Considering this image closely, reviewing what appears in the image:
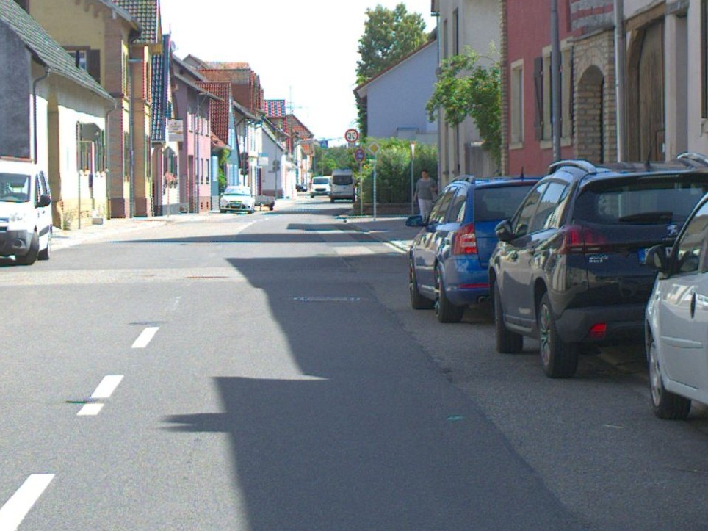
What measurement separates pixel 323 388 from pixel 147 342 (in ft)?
15.3

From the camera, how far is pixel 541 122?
46.5 m

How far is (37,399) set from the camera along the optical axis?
16543mm

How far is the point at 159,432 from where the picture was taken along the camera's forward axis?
1443cm

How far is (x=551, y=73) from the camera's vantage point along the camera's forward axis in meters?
44.3

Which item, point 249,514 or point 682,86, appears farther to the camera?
point 682,86

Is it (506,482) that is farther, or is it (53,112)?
(53,112)

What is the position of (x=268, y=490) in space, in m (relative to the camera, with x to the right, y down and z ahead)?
(-0.40, 1.06, 11.93)

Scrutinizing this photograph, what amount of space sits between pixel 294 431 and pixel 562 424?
1744 mm

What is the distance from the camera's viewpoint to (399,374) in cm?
1899

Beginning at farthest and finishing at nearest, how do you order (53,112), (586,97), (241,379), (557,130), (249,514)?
1. (53,112)
2. (557,130)
3. (586,97)
4. (241,379)
5. (249,514)

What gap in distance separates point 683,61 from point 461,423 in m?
19.0

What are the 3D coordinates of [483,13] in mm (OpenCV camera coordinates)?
(3032, -5841, 58813)

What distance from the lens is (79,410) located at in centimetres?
1581

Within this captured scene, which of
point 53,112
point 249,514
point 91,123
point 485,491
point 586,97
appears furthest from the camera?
point 91,123

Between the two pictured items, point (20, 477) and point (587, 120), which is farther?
point (587, 120)

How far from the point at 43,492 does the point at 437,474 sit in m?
2.17

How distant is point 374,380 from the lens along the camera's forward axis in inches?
722

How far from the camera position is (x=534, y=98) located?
4666 cm

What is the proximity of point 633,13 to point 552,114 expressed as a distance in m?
8.14

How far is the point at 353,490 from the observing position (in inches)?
480

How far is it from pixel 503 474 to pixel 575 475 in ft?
1.26

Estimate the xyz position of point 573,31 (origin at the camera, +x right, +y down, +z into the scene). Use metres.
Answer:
(3.61, -3.82, 41.54)
